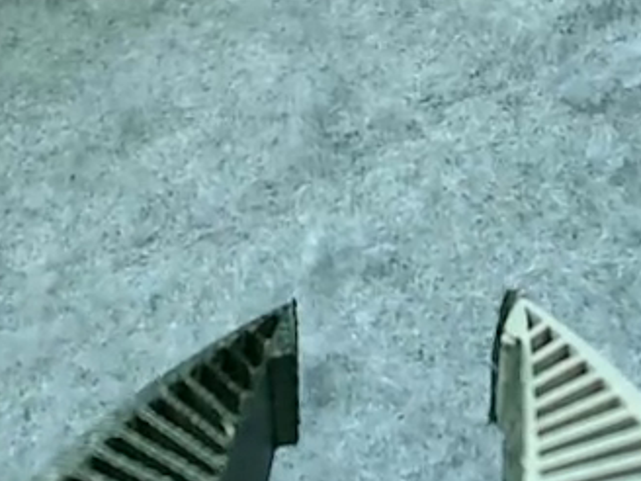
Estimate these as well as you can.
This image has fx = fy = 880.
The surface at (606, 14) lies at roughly 201 mm from the camera.
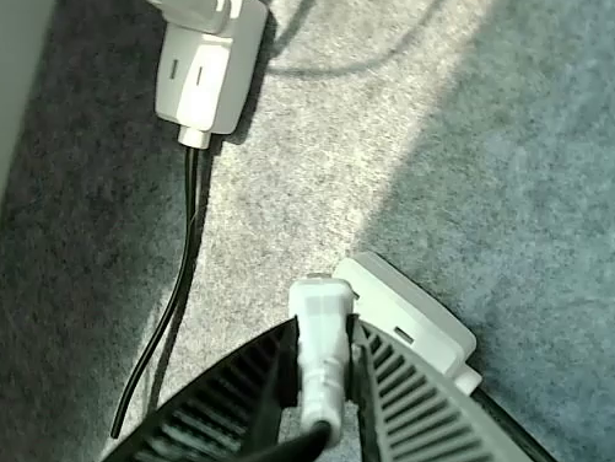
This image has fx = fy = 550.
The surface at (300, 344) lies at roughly 122 mm from the camera.
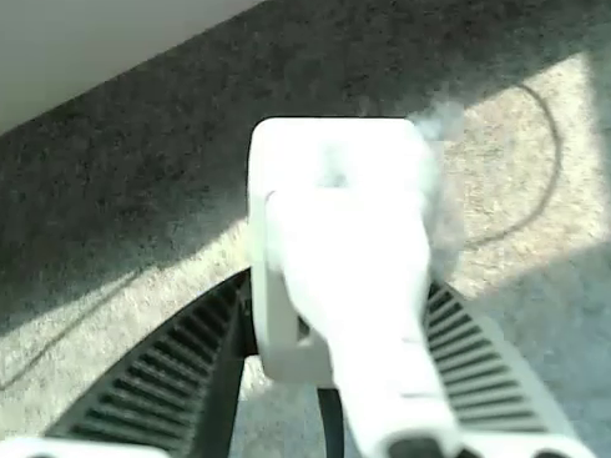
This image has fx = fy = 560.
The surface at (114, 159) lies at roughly 298 mm from the camera.
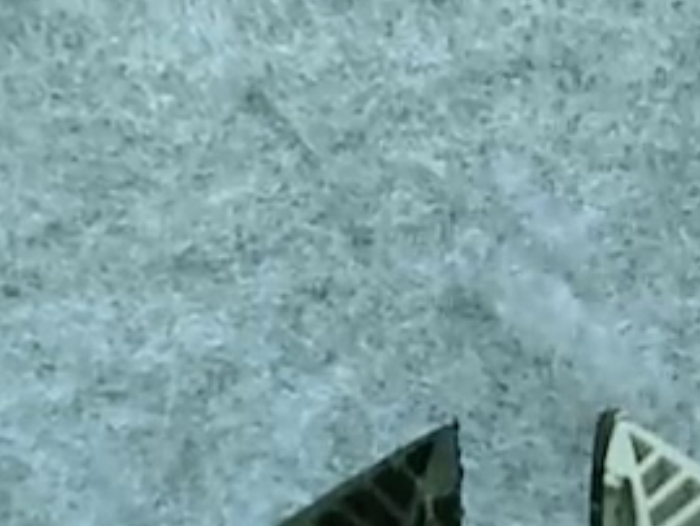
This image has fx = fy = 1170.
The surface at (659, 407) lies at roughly 136 mm from the camera.
